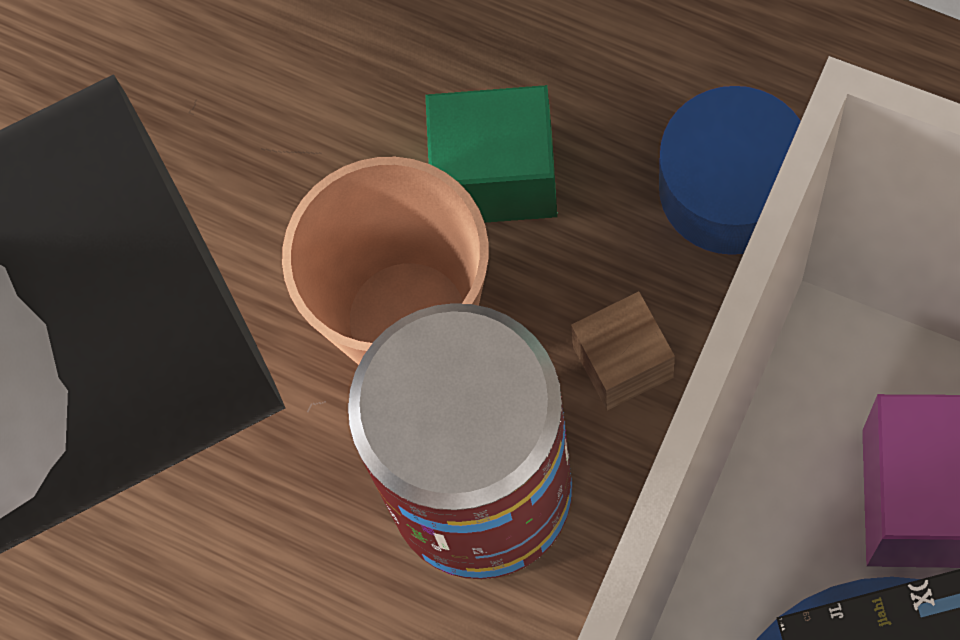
Can the hand, opened 3 cm, get around the can? Write 1 for yes and 0 for no.
=> 0
How wide does the hand have to open to take the block at pixel (496, 149)? Round it. Use a full sentence.
=> The real width of the block at pixel (496, 149) is roughly 4 cm.
To pick up the cube at pixel (623, 350), how wide is it across? Round it. Use a full sentence.
=> The true width of the cube at pixel (623, 350) is 3 cm.
For the cube at pixel (623, 350) and the can, whose distance to the camera is larger? Use a full sentence.
=> When the cube at pixel (623, 350) and the can are compared by camera distance, the farther is the cube.
I'm wondering how far the cap at pixel (723, 164) is from the can at pixel (464, 438). Round it. Use a full sentence.
=> The direct distance between the can at pixel (464, 438) and the cap at pixel (723, 164) works out to 18 cm.
